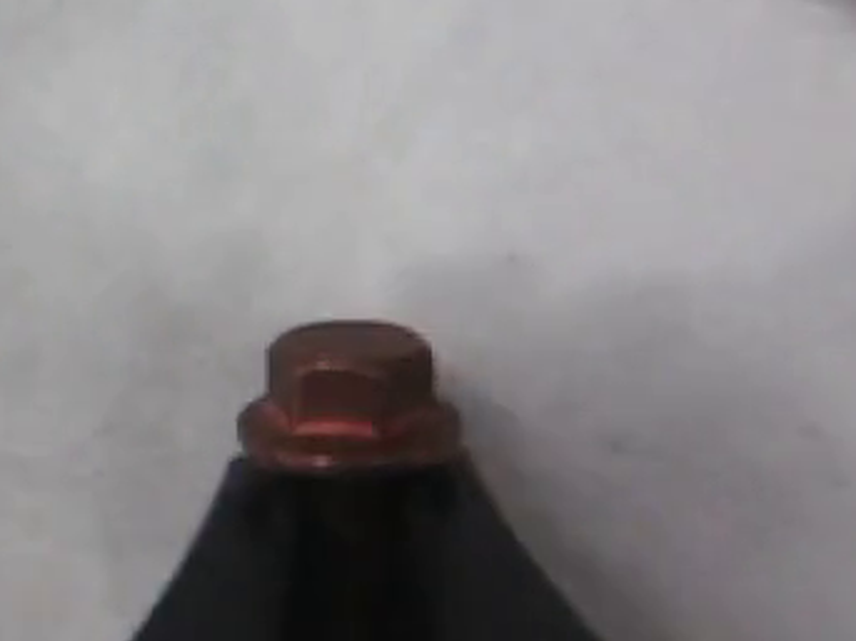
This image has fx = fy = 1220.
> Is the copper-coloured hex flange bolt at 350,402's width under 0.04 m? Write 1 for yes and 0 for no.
1
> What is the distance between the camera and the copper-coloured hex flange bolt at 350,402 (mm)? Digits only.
101
